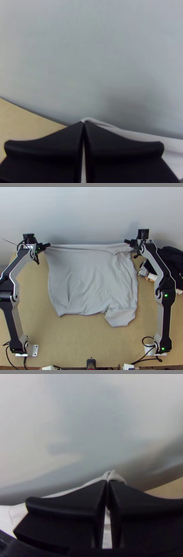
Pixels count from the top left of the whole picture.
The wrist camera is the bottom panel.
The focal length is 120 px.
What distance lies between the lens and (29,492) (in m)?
0.268

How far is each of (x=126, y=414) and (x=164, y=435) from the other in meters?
0.093

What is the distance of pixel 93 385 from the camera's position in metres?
0.108

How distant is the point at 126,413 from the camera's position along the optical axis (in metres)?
0.141

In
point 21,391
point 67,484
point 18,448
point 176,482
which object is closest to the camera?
point 21,391

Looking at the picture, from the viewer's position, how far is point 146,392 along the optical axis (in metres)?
0.116

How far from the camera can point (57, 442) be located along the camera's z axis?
0.166 m

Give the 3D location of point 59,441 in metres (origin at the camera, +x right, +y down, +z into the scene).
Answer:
(-0.047, -0.034, 0.165)

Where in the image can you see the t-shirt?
(112, 475)

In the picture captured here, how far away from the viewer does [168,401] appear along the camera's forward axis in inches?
4.92

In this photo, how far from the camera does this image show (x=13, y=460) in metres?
0.181

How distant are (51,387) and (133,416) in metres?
0.115

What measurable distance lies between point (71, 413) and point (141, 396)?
9.3 centimetres

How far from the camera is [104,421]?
14.7cm

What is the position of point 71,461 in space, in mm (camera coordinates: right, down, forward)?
(-35, -7, 198)

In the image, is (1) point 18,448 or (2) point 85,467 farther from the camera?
(2) point 85,467

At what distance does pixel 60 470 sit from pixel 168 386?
22.7cm
